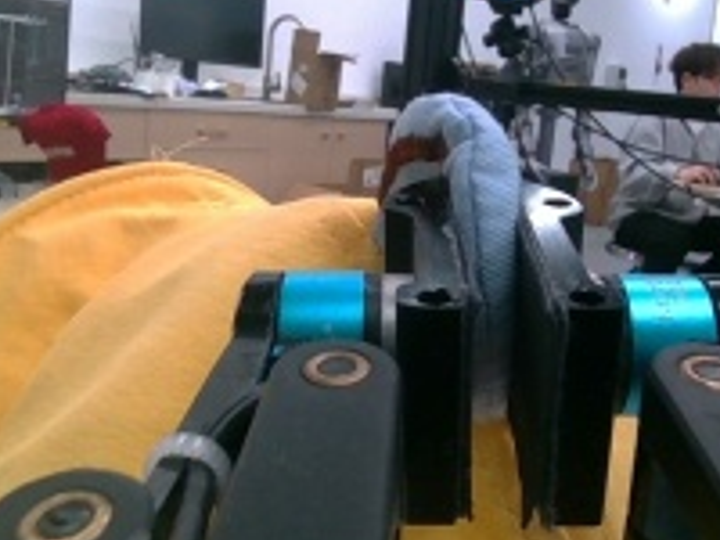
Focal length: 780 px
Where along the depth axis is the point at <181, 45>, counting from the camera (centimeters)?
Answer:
333.3 centimeters
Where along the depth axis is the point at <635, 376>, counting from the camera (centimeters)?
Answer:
8.8 centimeters
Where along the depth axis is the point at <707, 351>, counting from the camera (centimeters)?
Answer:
7.7 centimeters
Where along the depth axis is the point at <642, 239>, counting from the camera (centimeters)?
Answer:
308.0 centimeters
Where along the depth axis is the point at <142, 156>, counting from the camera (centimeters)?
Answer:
290.5 centimeters
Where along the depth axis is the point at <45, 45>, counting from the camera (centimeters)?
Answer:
181.1 centimeters
